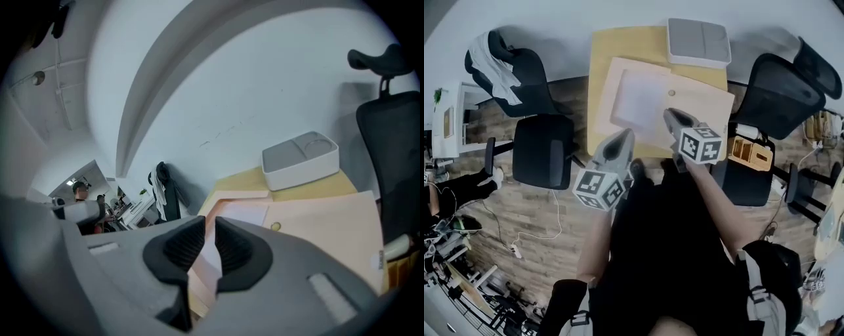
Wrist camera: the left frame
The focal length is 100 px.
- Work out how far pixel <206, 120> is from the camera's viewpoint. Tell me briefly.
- The distance from the camera to pixel <206, 120> is 20 inches.
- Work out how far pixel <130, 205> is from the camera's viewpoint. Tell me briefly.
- The distance from the camera to pixel <130, 205> is 103 inches.
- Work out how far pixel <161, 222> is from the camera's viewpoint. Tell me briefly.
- The distance from the camera to pixel <161, 222> is 33 inches.
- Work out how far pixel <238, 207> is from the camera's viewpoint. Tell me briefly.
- The distance from the camera to pixel <238, 207> is 14 inches.
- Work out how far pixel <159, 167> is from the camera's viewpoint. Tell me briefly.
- The distance from the camera to pixel <159, 167> is 29 inches.
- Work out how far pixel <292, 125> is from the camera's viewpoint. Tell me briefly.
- The distance from the camera to pixel <292, 125> is 14 inches.
